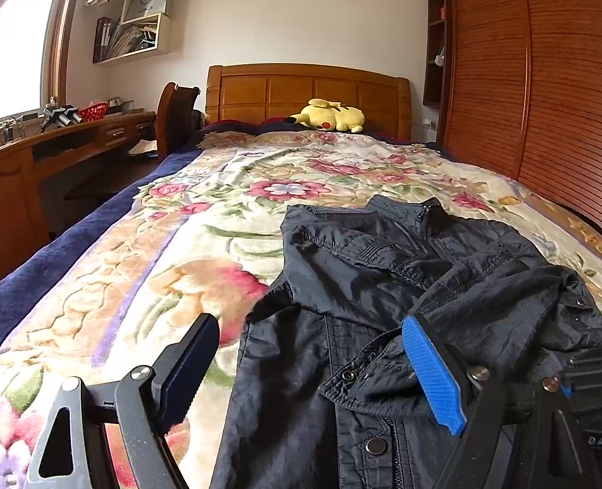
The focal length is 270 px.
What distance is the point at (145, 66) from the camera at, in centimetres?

153.3 cm

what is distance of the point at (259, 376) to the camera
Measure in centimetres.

19.7 cm

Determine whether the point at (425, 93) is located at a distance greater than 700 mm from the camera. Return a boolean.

true

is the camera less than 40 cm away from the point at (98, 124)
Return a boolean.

false

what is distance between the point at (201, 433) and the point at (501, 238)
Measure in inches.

22.3 in

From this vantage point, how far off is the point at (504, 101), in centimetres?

97.6 cm

